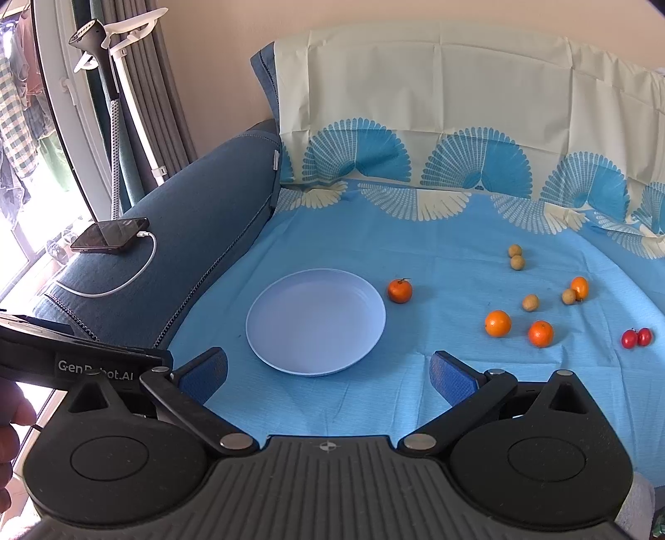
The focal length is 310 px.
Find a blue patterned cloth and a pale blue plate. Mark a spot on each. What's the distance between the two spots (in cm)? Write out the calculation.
Blue patterned cloth: pixel (374, 249), depth ≈ 56.3 cm
Pale blue plate: pixel (269, 315), depth ≈ 45.7 cm
Difference in the image plane ≈ 20.2 cm
Depth difference = 56.3 - 45.7 = 10.6 cm
Straight-line distance = sqrt(difference in the image plane^2 + depth difference^2) = sqrt(20.2^2 + 10.6^2) = 22.8 cm
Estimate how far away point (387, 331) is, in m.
0.43
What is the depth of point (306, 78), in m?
0.62
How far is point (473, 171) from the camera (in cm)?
62.5
